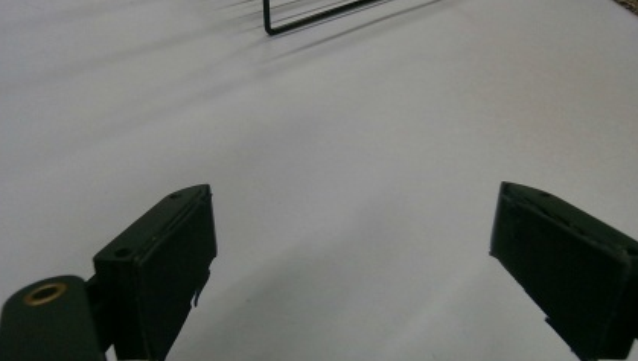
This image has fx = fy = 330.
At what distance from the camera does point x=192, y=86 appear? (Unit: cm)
Estimated at 19.8cm.
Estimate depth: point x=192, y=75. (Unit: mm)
Close to 204mm.
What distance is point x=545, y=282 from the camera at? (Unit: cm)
Depth: 7.7cm.
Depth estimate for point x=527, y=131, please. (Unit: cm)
I'd say 20.1cm.
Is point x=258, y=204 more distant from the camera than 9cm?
Yes
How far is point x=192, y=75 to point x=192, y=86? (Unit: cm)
Looks like 1.0cm.
